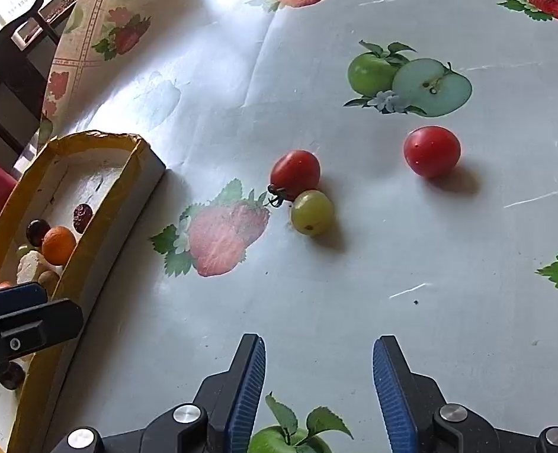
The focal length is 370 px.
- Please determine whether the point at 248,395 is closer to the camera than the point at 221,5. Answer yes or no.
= Yes.
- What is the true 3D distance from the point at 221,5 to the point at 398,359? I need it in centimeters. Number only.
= 40.9
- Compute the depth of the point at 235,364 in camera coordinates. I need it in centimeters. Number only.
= 9.7
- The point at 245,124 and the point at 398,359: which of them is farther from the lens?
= point at 245,124
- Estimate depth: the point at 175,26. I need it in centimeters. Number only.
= 38.5
